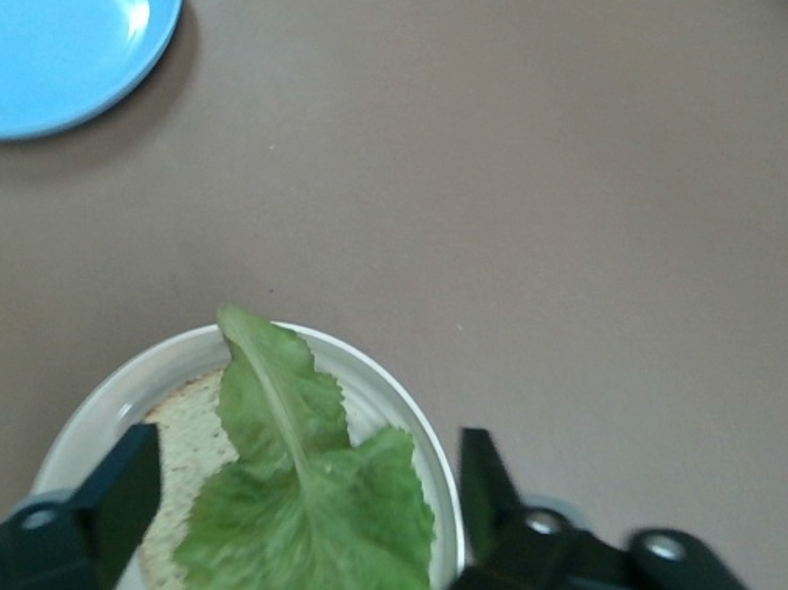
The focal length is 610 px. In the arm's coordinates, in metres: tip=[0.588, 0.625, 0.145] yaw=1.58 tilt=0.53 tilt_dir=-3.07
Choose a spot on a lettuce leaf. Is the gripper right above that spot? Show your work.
Lettuce leaf: pixel (313, 517)
Going straight down, the gripper lands at: (334, 464)
Error right in the picture ≈ -0.007 m
Error up in the picture ≈ -0.019 m
Picture right, in the arm's axes = (cos(yaw), sin(yaw)) = (cos(1.58), sin(1.58)) = (-0.009, 1.000)
Picture up, in the arm's axes = (-sin(yaw), cos(yaw)) = (-1.000, -0.009)
Move = error right · picture right + error up · picture up = -0.007 · (-0.009, 1.000) + (-0.019) · (-1.000, -0.009) = (0.019, -0.007) m
Target = tip + move = (0.588, 0.625) + (0.019, -0.007) = (0.607, 0.618) m
Distance to move = √(0.019² + (-0.007)²) = 0.02025 m
Lined up (within 0.02 m)? 0.02025 ≥ 0.02, so no
